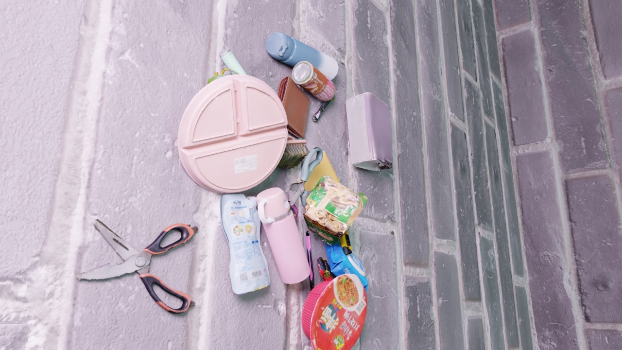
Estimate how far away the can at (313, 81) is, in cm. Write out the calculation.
Edges: (294, 66), (332, 98)
True size parallel to the image plane ≈ 12.4 cm
Apparent size = √((332 − 294)² + (98 − 66)²) = 50 px
Focal length ≈ 450 px
Distance = focal length × true size / apparent size = 450 × 12.4 / 50 = 111.6 cm
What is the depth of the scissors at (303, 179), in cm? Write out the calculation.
Edges: (320, 148), (289, 204)
True size parallel to the image plane ≈ 14.3 cm
Apparent size = √((320 − 289)² + (204 − 148)²) = 64 px
Distance = focal length × true size / apparent size = 450 × 14.3 / 64 = 100.5 cm
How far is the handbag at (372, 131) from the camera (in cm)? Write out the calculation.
Edges: (367, 92), (373, 171)
True size parallel to the image plane ≈ 22.5 cm
Apparent size = √((373 − 367)² + (171 − 92)²) = 79 px
Distance = focal length × true size / apparent size = 450 × 22.5 / 79 = 128.2 cm
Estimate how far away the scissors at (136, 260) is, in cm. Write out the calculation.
Edges: (94, 221), (193, 305)
True size parallel to the image plane ≈ 20.9 cm
Apparent size = √((193 − 94)² + (305 − 221)²) = 130 px
Distance = focal length × true size / apparent size = 450 × 20.9 / 130 = 72.3 cm
